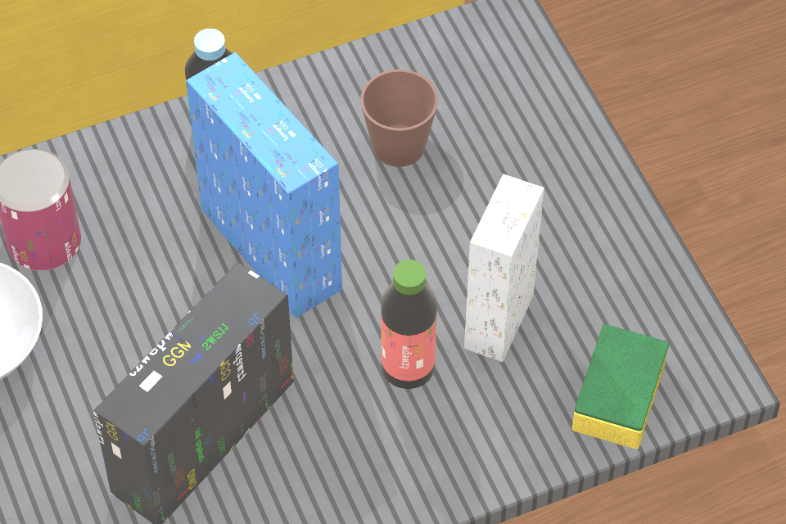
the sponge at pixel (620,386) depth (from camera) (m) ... 2.10
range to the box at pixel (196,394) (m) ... 1.97
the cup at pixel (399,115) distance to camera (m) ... 2.31
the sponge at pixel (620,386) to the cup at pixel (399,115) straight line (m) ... 0.40
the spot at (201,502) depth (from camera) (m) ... 2.08
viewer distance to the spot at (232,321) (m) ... 2.01
